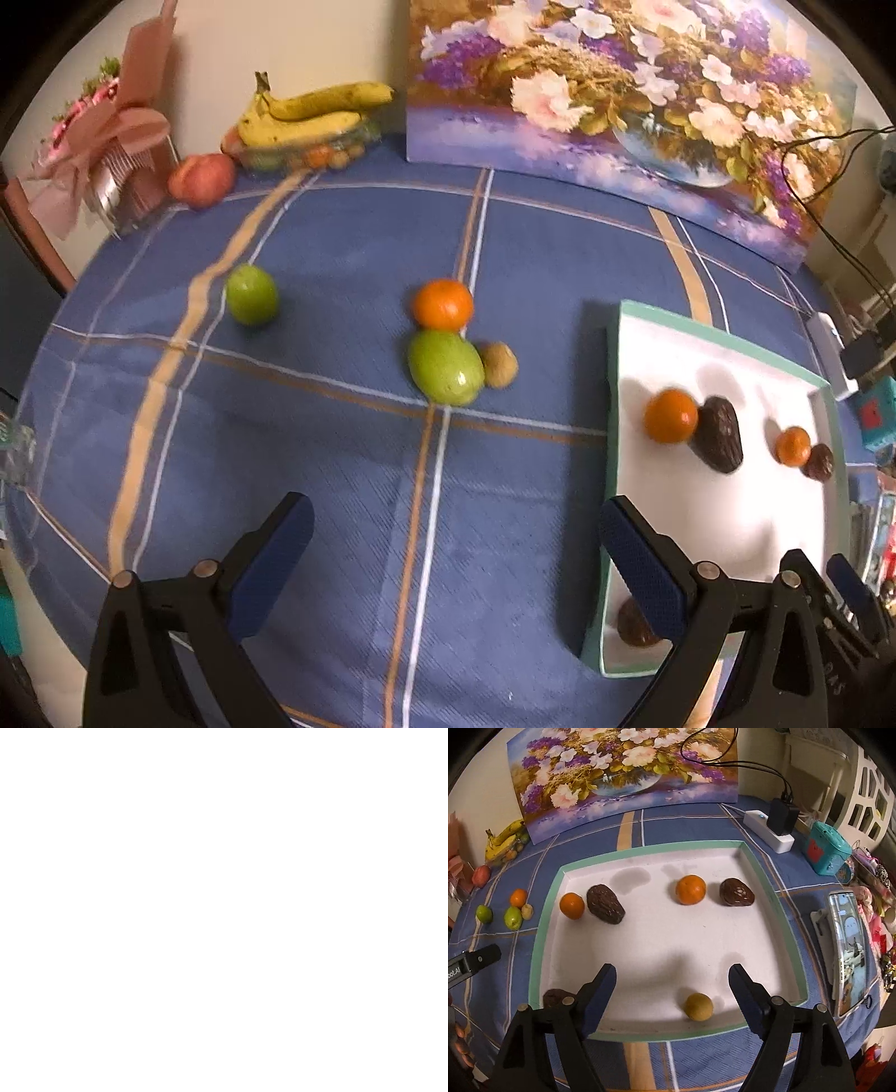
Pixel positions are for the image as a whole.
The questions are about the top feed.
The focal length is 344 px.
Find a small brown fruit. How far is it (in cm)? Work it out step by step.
Location: (500, 364)
Endpoints: (494, 342), (505, 387)
Span in the image = sqrt((505 - 494)^2 + (387 - 342)^2) = 46 px
Real span ≈ 2.8 cm
Distance from the camera = focal length * real span / span in the image = 344 * 2.8 / 46 = 20.9 cm
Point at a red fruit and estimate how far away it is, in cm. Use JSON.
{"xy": [202, 179], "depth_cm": 27.3}
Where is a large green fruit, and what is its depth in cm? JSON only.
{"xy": [446, 366], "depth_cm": 18.2}
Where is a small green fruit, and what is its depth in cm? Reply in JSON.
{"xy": [251, 293], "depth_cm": 19.6}
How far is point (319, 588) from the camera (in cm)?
15.5
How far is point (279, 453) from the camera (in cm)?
18.7
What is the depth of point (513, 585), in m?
0.16
